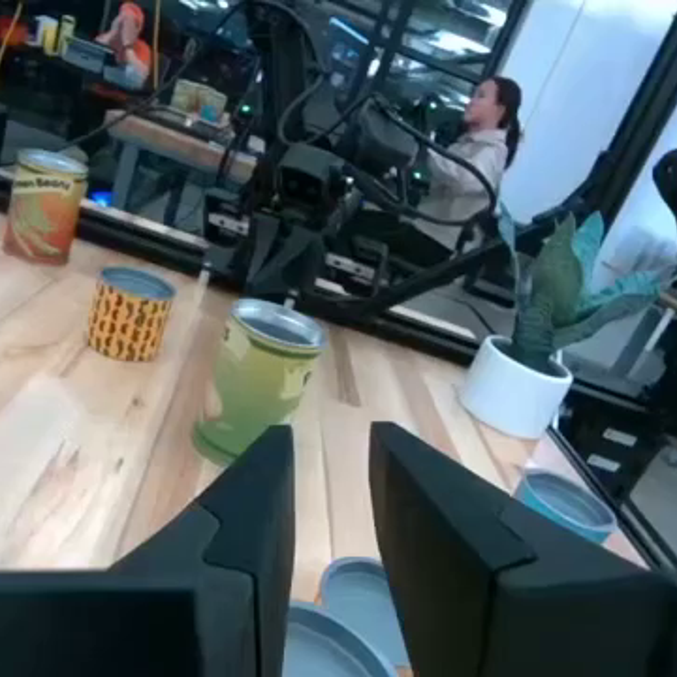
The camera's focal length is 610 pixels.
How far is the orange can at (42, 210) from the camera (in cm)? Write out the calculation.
Real span: about 10.9 cm
Endpoints: (31, 261), (56, 154)
Span in pixels = sqrt((56 - 31)^2 + (261 - 154)^2) = 110 px
Depth = focal length * real span / span in pixels = 610 * 10.9 / 110 = 60.4 cm
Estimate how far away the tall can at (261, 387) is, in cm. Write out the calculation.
Real span: about 5.9 cm
Endpoints: (214, 372), (300, 400)
Span in pixels = sqrt((300 - 214)^2 + (400 - 372)^2) = 90 px
Depth = focal length * real span / span in pixels = 610 * 5.9 / 90 = 40.0 cm
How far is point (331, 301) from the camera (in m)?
0.77
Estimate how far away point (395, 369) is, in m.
0.69
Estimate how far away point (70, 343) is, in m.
0.49
